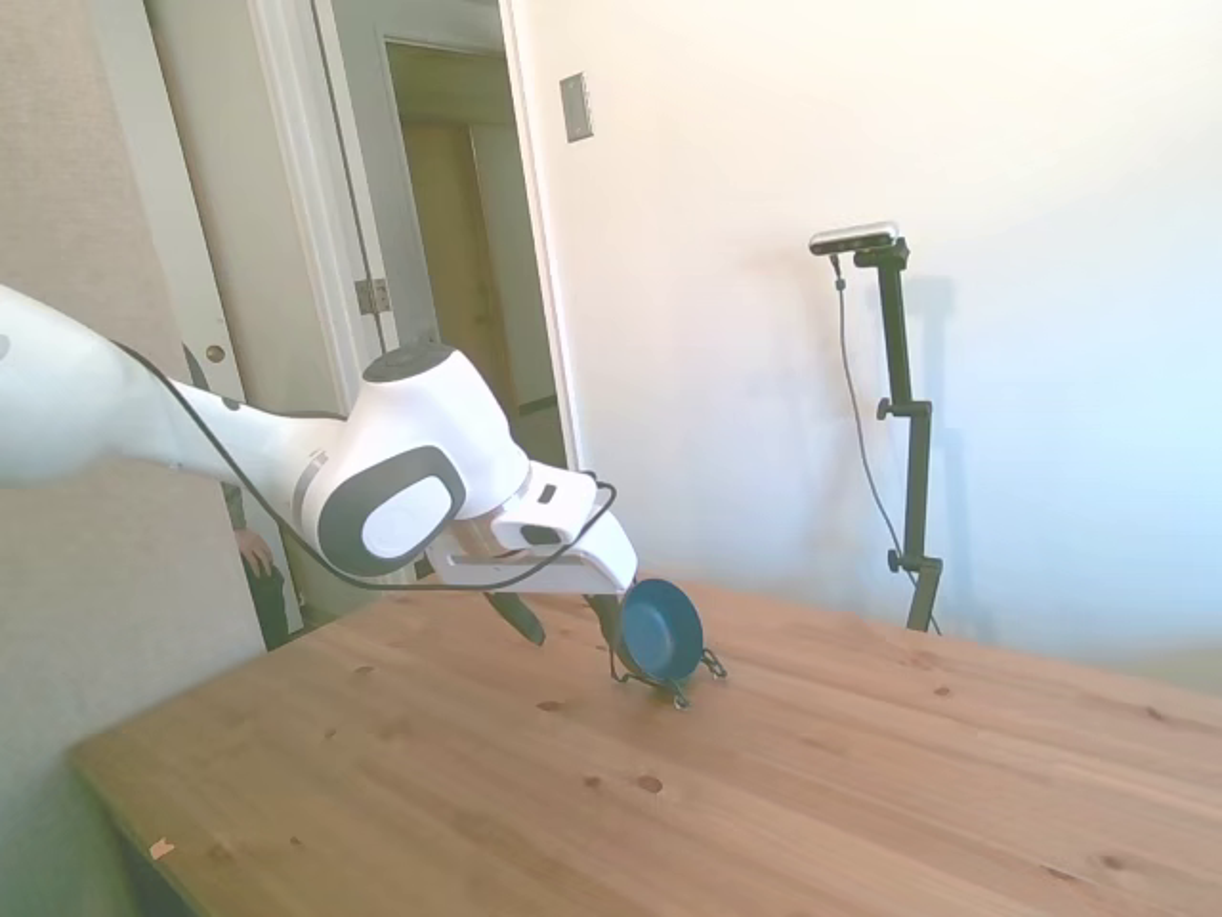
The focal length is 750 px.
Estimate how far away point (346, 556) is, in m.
0.526
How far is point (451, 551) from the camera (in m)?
0.689
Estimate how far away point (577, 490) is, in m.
0.621
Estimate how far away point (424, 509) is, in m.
0.542
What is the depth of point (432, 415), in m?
0.546
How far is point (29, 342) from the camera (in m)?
0.382
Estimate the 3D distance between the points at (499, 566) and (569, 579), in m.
0.069
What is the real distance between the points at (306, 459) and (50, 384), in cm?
19.0
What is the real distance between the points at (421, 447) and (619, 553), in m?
0.193
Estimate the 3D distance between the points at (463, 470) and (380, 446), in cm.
6.6
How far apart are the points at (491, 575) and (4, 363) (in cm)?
40.6
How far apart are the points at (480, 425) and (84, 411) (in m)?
0.248
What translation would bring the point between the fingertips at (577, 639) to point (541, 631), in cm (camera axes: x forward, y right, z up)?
1.5, -3.8, 0.4
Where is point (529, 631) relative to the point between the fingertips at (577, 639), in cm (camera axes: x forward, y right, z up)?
-0.2, -4.8, 0.8
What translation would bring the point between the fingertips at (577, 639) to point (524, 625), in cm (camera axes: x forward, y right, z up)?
-0.6, -5.3, 1.5
